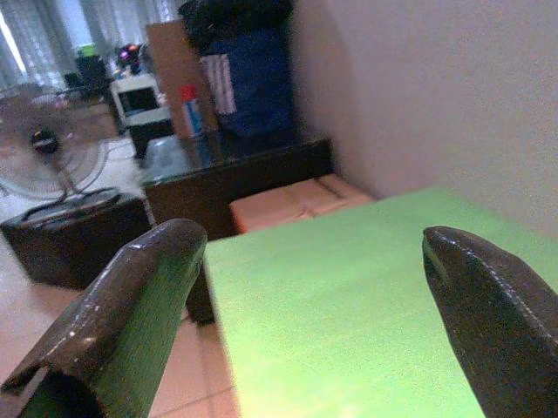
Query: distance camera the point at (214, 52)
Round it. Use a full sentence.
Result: In camera coordinates, the point at (214, 52) has a depth of 106 cm.
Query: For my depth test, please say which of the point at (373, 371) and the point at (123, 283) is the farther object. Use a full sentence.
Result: Between the point at (373, 371) and the point at (123, 283), the one lying at greater depth is the point at (373, 371).
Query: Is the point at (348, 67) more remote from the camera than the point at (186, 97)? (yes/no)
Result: No.
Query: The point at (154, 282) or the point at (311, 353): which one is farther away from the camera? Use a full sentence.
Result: Of the point at (154, 282) and the point at (311, 353), the more remote from the camera is the point at (311, 353).
